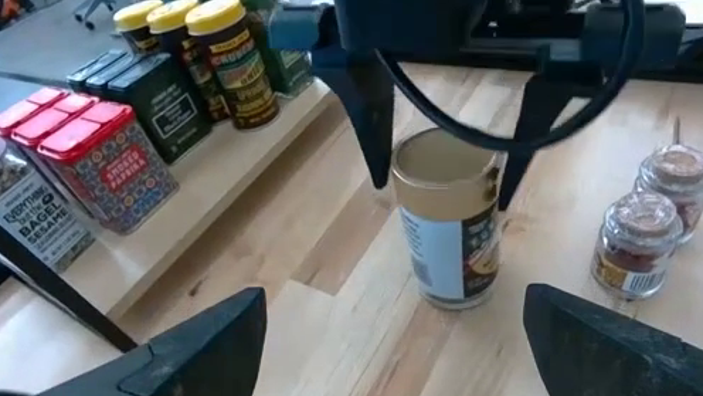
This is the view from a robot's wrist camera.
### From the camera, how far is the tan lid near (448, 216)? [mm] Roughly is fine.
It's roughly 244 mm from the lens.

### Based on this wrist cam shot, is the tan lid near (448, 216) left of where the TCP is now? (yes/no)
No.

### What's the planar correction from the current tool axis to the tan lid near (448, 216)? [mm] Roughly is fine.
Move the gripper 42 mm to the right and 22 mm down.

